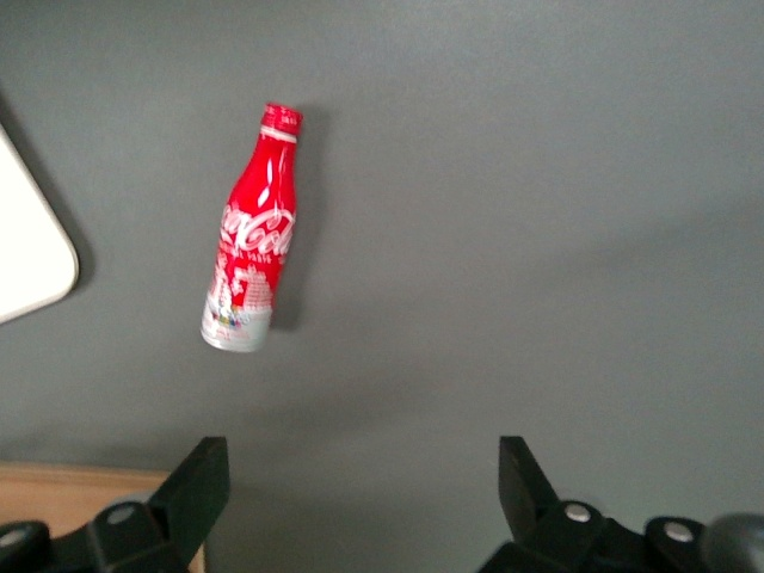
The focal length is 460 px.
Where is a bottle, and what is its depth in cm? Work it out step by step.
Location: (260, 208)
Edge pixels: (232, 350), (281, 105)
Span in pixels = sqrt((281 - 232)^2 + (350 - 105)^2) = 250 px
True span ≈ 18.3 cm
Depth = focal length * true span / span in pixels = 460 * 18.3 / 250 = 33.7 cm
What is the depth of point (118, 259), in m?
0.383
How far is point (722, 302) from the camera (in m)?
0.397
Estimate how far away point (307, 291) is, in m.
0.392
